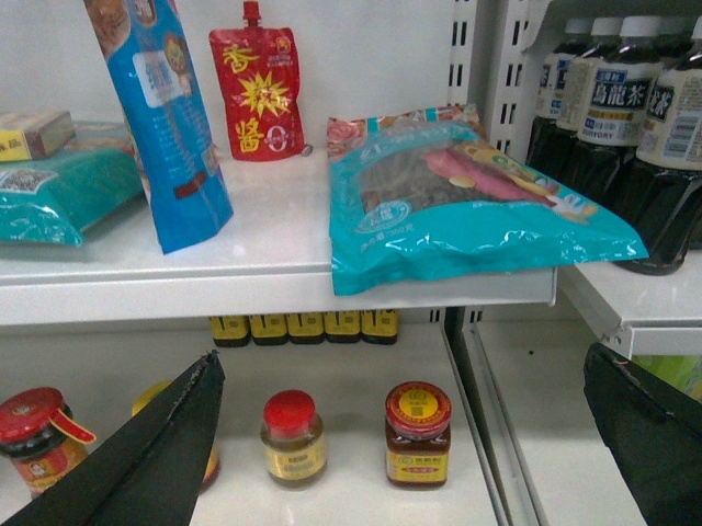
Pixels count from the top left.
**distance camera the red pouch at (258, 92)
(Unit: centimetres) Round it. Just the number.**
54

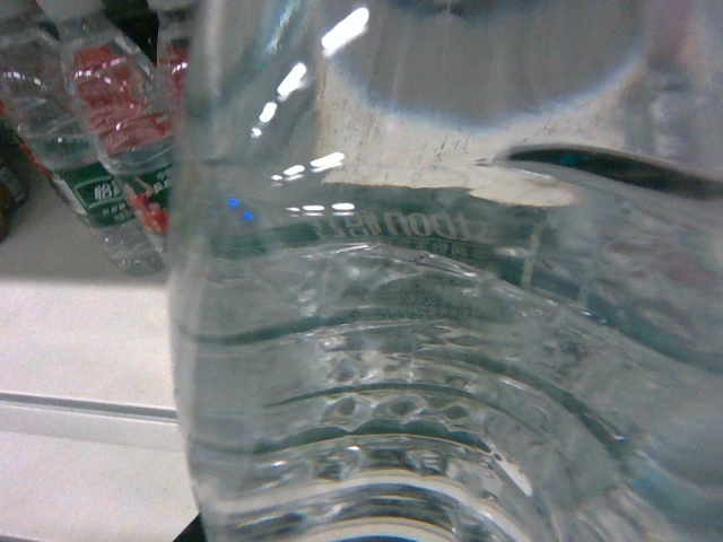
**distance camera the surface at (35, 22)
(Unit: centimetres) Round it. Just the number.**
29

